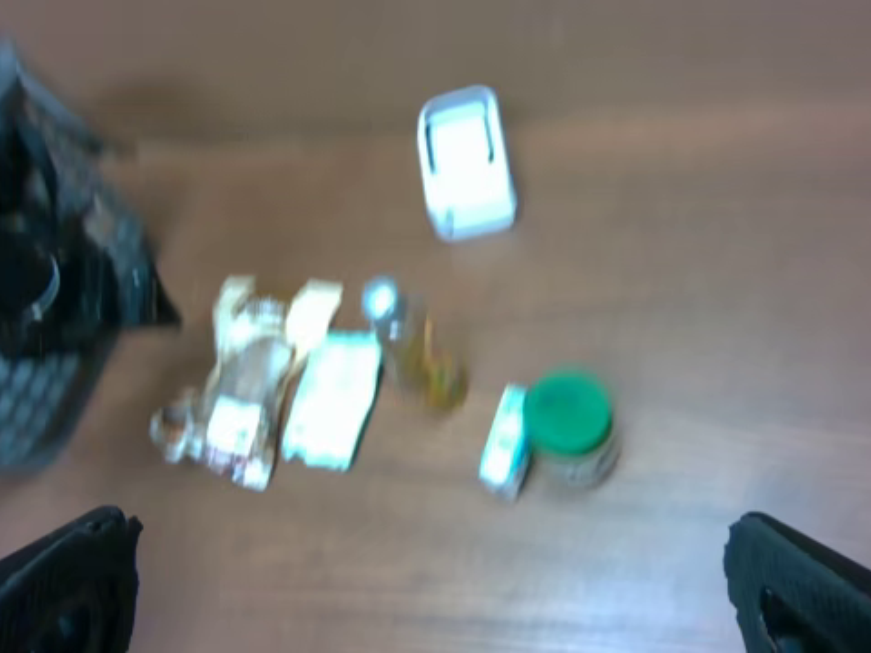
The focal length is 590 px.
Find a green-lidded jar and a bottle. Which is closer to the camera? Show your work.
Green-lidded jar: pixel (567, 399), depth ≈ 43.9 cm
Bottle: pixel (425, 370), depth ≈ 49.4 cm
Depths: 43.9 < 49.4
Closer: green-lidded jar
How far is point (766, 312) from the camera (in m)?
0.511
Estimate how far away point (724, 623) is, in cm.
40.7
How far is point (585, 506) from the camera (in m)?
0.476
